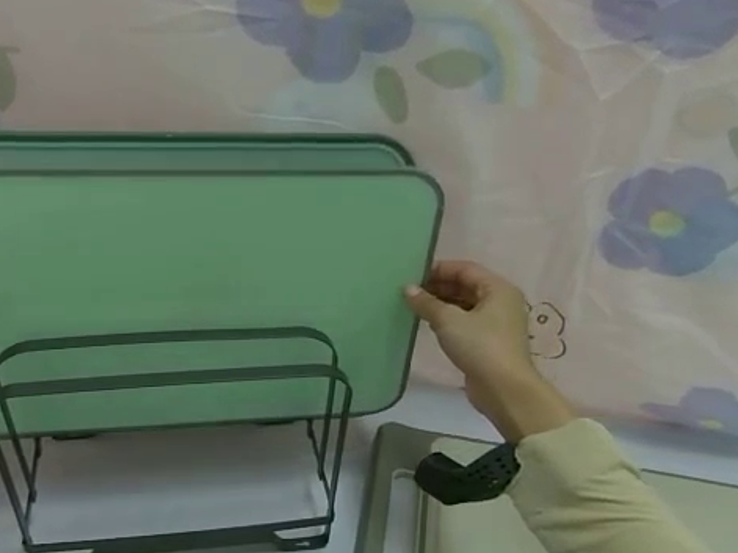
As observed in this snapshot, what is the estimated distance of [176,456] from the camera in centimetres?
65.3

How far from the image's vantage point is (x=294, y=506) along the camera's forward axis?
0.62 metres

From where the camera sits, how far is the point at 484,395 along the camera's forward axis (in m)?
0.45

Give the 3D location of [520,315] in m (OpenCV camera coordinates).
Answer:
(0.098, 0.029, 0.487)

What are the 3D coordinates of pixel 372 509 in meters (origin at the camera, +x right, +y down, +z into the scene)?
(0.003, 0.217, 0.612)

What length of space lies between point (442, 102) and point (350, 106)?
0.07 metres

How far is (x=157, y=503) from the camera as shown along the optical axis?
2.002ft

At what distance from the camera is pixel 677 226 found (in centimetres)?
56.2

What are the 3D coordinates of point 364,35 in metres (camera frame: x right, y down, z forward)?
(-0.004, -0.180, 0.499)

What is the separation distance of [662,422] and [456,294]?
12.95 inches

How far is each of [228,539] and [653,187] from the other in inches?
17.41

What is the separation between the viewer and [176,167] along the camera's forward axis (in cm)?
49.1

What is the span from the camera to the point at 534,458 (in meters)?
0.41

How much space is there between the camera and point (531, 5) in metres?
0.47

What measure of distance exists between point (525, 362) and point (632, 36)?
231 mm

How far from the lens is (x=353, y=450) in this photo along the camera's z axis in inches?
27.13
